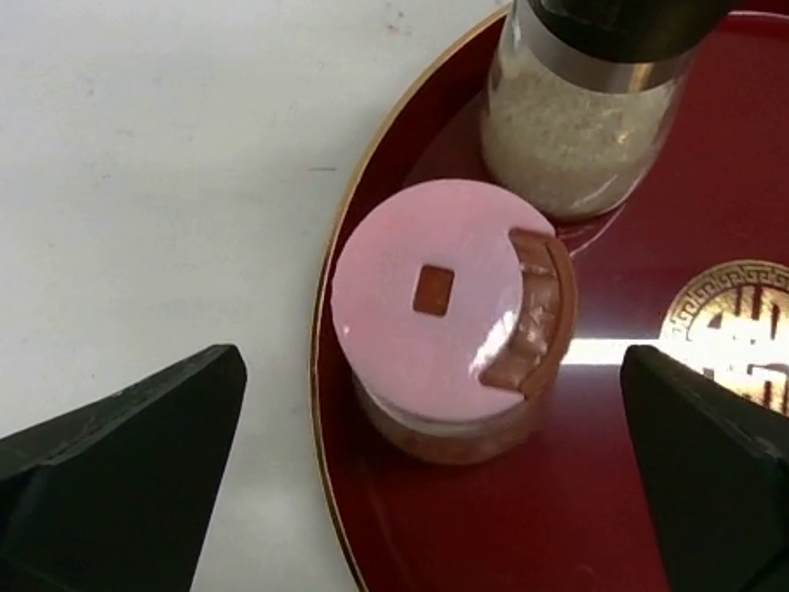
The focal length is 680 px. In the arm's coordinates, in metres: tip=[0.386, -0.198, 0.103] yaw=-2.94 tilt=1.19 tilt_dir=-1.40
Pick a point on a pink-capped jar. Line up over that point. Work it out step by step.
Pink-capped jar: pixel (436, 303)
Spot straight below the gripper: (428, 362)
Gap right in the picture ≈ 0.001 m
Gap up in the picture ≈ 0.006 m
Picture right, in the arm's axes = (cos(yaw), sin(yaw)) = (cos(-2.94), sin(-2.94)) = (-0.980, -0.200)
Picture up, in the arm's axes = (-sin(yaw), cos(yaw)) = (0.200, -0.980)
Move = gap right × picture right + gap up × picture up = 0.001 × (-0.980, -0.200) + 0.006 × (0.200, -0.980) = (0.000, -0.006) m
New position = tip + move = (0.386, -0.198) + (0.000, -0.006) = (0.386, -0.204) m
Length of the move = √(0.000² + (-0.006)²) = 0.006 m
Already lined up (within 0.02 m)? 0.006 < 0.02, so yes
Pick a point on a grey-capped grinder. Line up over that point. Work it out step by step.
Grey-capped grinder: pixel (586, 121)
Spot straight below the gripper: (428, 362)
Gap right in the picture ≈ 0.043 m
Gap up in the picture ≈ 0.070 m
Picture right, in the arm's axes = (cos(yaw), sin(yaw)) = (cos(-2.94), sin(-2.94)) = (-0.980, -0.200)
Picture up, in the arm's axes = (-sin(yaw), cos(yaw)) = (0.200, -0.980)
Move = gap right × picture right + gap up × picture up = 0.043 × (-0.980, -0.200) + 0.070 × (0.200, -0.980) = (-0.028, -0.077) m
New position = tip + move = (0.386, -0.198) + (-0.028, -0.077) = (0.358, -0.275) m
Length of the move = √((-0.028)² + (-0.077)²) = 0.082 m
Already lined up (within 0.02 m)? 0.082 ≥ 0.02, so no
